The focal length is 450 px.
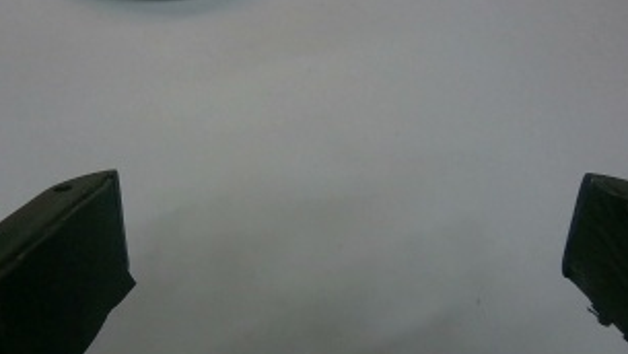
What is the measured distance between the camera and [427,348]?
13.7cm

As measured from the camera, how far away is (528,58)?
21.9cm

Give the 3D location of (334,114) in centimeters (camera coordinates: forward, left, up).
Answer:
(18.2, -0.8, 2.6)

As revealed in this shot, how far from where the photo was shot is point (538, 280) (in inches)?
6.10

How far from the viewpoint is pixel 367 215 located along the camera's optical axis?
16.0 centimetres

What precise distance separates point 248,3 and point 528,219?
156mm

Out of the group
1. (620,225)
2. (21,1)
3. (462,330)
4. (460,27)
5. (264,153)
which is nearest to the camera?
(620,225)

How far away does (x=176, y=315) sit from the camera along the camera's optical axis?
132 mm

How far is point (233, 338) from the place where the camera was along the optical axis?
13.1cm

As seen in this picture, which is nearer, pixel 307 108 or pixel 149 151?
pixel 149 151

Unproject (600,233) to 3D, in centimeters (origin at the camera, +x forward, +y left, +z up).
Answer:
(8.1, -5.1, -1.0)

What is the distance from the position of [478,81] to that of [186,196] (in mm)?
139

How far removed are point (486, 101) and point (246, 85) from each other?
105mm

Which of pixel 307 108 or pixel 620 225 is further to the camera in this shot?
pixel 307 108

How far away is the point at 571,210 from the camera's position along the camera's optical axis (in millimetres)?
173

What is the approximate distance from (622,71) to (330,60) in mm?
148

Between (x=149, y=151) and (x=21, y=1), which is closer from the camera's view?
(x=149, y=151)

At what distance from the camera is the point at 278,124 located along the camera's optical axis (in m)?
0.175

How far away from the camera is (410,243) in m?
0.156

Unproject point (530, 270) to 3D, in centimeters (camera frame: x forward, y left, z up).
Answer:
(15.7, -7.5, -3.2)

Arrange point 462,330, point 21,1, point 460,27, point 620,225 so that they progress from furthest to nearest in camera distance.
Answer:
point 460,27, point 21,1, point 462,330, point 620,225

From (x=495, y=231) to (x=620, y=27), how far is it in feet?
0.538

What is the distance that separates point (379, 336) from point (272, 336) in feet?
0.107
